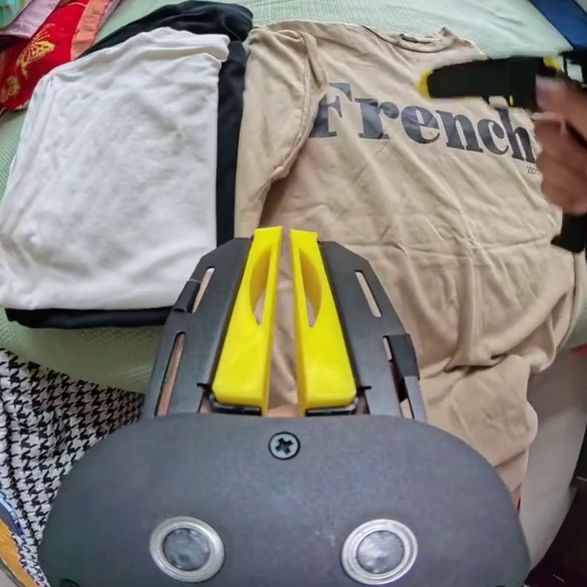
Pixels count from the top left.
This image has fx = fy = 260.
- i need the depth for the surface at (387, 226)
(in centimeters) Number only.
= 29.2
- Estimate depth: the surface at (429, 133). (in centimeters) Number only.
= 30.4
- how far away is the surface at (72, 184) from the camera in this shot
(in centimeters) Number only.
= 21.5
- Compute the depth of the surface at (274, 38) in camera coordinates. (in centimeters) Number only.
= 27.7
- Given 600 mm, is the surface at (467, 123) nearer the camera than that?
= Yep.
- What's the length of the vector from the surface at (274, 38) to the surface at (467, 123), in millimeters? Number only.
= 344
